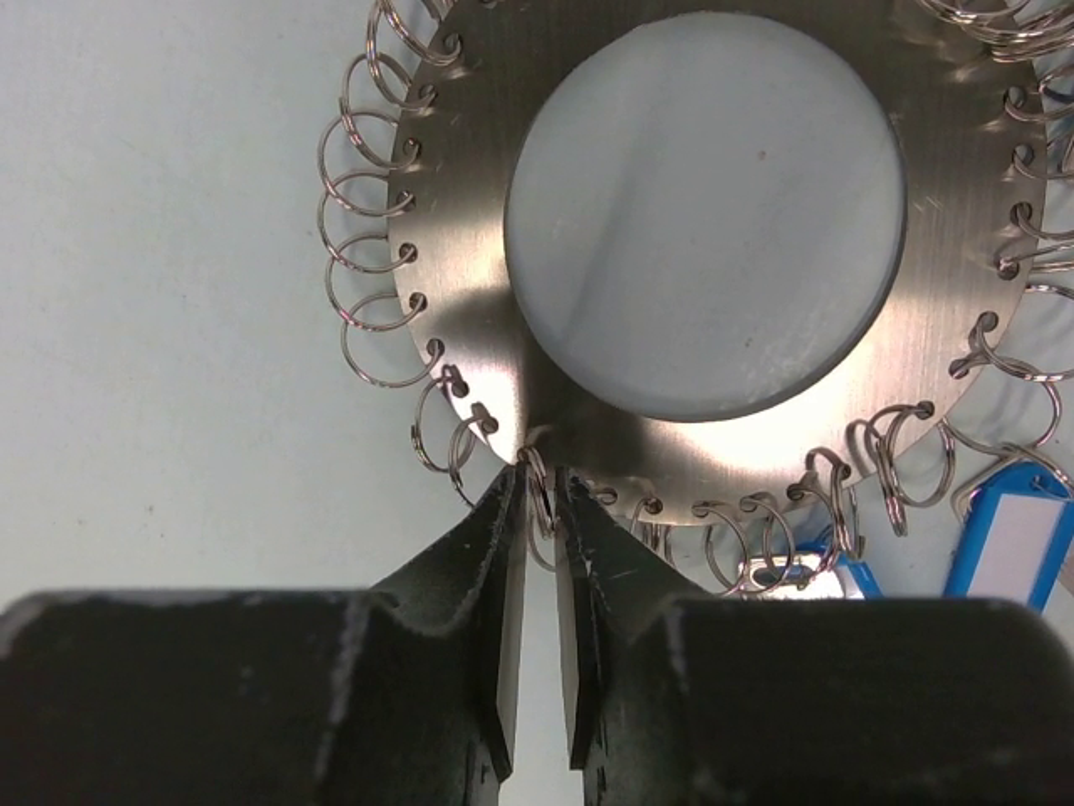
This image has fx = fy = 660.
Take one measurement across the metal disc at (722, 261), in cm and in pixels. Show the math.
Actual size: about 13.0 cm
Edge pixels: (413, 261), (994, 261)
Size in pixels = 994 - 413 = 581 px
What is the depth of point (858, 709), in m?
0.03
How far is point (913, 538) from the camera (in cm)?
16.5
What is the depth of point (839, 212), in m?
0.15
